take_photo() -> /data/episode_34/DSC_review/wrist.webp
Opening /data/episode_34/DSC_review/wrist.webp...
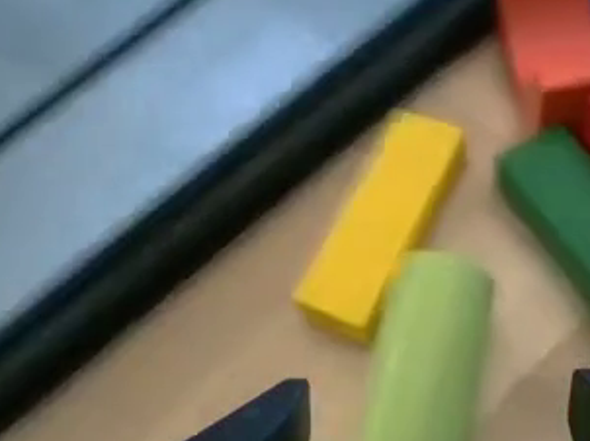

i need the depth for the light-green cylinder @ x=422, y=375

I'd estimate 16.0 cm.

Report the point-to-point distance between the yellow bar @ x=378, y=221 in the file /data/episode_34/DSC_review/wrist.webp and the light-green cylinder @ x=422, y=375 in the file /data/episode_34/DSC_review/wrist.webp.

Around 5.6 cm.

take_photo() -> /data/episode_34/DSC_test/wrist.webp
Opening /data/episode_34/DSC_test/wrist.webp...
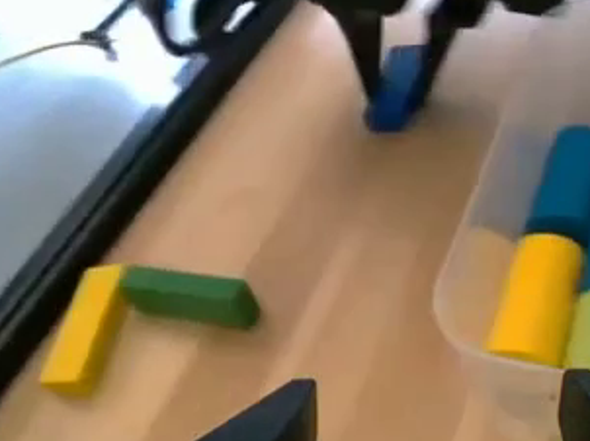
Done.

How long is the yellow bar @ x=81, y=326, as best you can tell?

around 7.7 cm

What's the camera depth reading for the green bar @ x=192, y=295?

Roughly 32.0 cm from the viewpoint.

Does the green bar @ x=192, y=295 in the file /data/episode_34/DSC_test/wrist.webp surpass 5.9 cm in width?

No.

